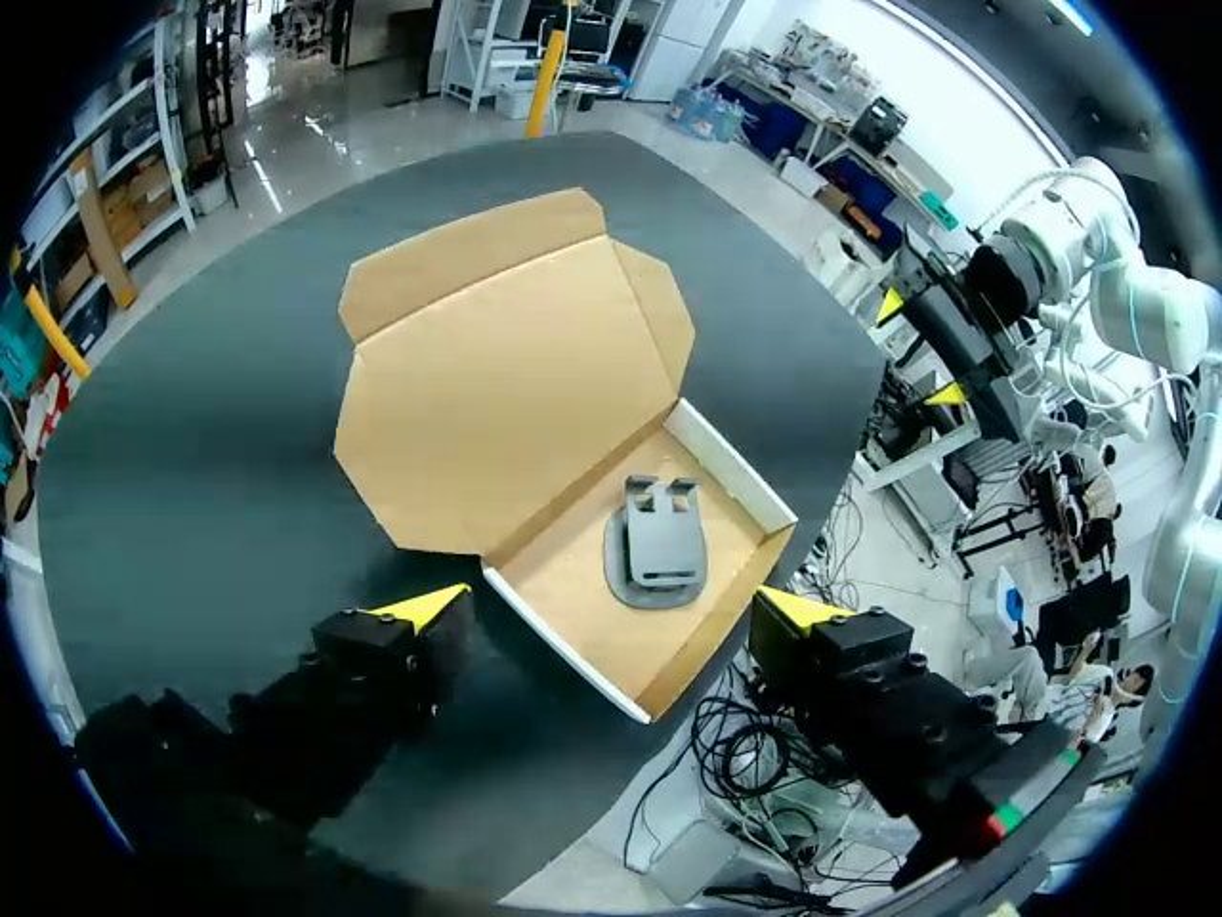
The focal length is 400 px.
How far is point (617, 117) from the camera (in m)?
2.56
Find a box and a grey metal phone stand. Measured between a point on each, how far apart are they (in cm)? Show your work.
Box: at (524, 342), depth: about 22.8 cm
Grey metal phone stand: at (655, 558), depth: about 27.1 cm
Gap across the image: about 16.1 cm
Depth gap = 27.1 - 22.8 = 4.3 cm
Total distance = sqrt(gap across the image^2 + depth gap^2) = sqrt(16.1^2 + 4.3^2) = 16.7 cm
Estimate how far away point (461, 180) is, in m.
0.42
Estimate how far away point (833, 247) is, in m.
1.81
